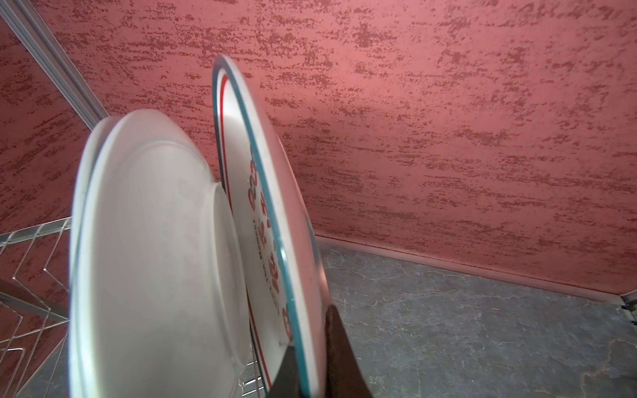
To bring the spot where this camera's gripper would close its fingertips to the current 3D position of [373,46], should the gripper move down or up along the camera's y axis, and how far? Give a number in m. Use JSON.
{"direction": "up", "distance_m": 0.226}

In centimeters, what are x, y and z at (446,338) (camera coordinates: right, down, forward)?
(25.8, 26.6, 43.7)

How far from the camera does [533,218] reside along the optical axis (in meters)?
0.407

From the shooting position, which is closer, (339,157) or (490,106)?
(490,106)

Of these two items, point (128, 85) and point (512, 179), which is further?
point (128, 85)

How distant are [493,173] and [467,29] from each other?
21.8cm

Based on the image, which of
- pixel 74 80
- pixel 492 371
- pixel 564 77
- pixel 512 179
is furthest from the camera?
pixel 74 80

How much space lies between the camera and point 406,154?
37.8 cm

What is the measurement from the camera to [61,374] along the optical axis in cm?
41.9

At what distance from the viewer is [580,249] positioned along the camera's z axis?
1.418ft

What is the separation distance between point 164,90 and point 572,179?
0.694 meters

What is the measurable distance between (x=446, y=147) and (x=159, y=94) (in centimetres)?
51.7

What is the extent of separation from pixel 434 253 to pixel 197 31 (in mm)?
625

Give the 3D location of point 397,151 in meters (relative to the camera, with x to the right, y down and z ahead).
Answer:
(0.141, -0.066, 0.378)

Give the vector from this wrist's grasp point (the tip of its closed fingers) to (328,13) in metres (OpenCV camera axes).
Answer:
(0.018, -0.256, 0.179)

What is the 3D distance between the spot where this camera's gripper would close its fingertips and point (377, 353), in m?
0.422

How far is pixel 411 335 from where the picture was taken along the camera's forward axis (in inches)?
17.41

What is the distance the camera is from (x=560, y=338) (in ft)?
1.415

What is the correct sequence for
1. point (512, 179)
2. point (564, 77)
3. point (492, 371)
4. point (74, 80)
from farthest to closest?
point (74, 80) → point (492, 371) → point (512, 179) → point (564, 77)

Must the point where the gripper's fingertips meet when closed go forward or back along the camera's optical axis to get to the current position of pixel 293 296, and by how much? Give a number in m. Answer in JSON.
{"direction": "back", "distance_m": 0.030}

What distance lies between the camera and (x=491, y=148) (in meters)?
0.338

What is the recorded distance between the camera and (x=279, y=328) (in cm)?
14.6

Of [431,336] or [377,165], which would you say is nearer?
[377,165]

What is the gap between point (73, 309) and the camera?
0.208ft

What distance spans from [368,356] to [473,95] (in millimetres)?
442

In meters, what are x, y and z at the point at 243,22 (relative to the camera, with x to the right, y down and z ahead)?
(-0.097, -0.216, 0.303)

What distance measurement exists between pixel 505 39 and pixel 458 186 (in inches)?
8.46
